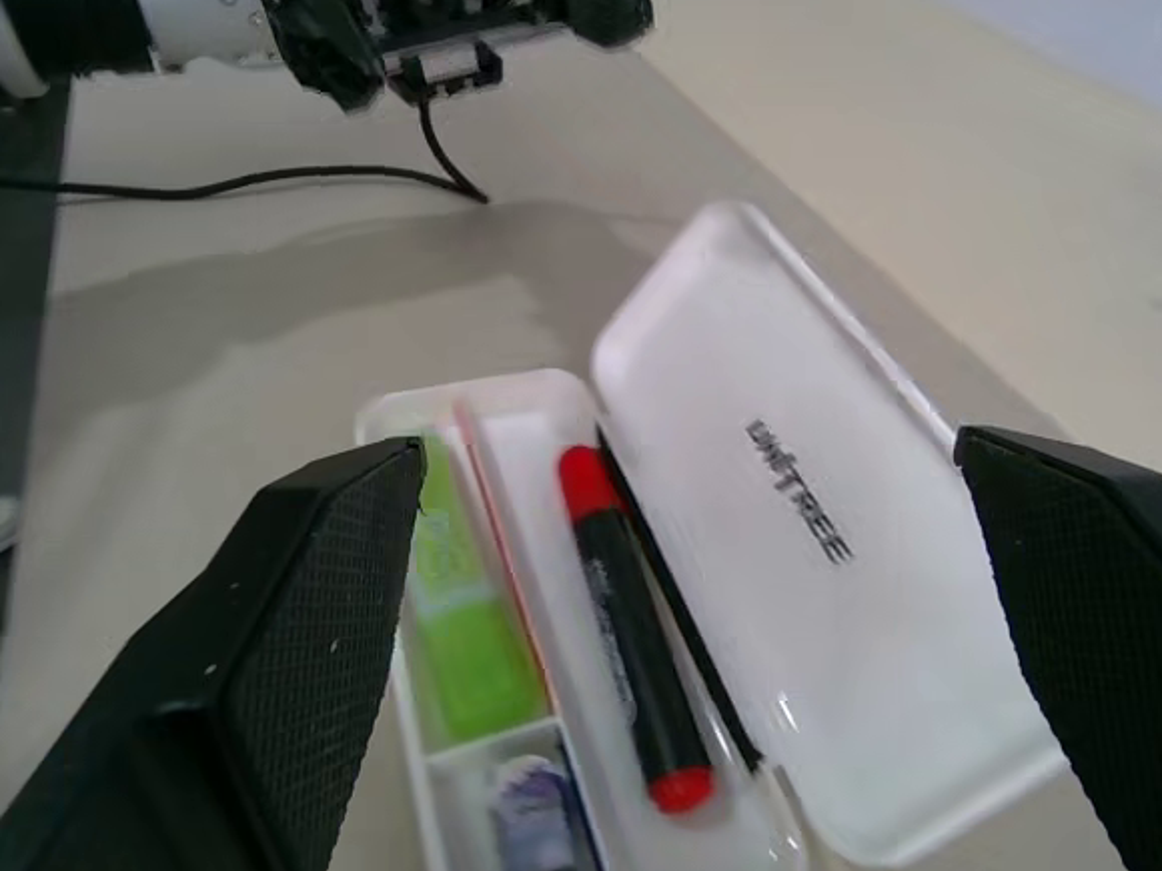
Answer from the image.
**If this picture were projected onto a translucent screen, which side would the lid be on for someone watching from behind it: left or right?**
left

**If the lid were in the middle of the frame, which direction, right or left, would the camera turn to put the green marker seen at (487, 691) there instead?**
left

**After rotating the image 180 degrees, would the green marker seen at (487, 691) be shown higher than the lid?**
yes

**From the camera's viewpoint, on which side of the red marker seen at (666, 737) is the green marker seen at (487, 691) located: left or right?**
left

